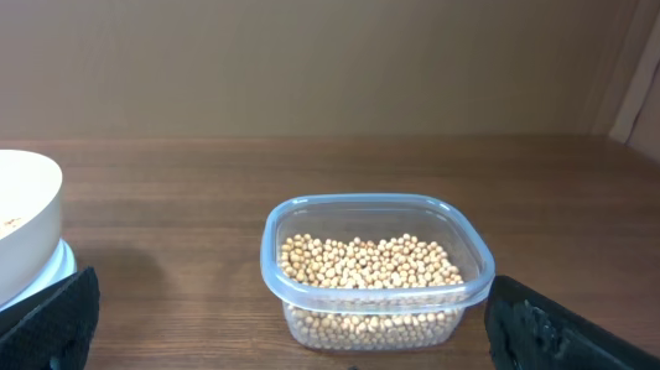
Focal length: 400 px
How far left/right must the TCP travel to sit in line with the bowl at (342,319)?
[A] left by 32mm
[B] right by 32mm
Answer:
[B] right by 32mm
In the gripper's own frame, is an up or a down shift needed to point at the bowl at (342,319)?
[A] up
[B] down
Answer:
[B] down
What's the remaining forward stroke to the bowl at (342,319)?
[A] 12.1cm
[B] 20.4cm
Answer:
[A] 12.1cm
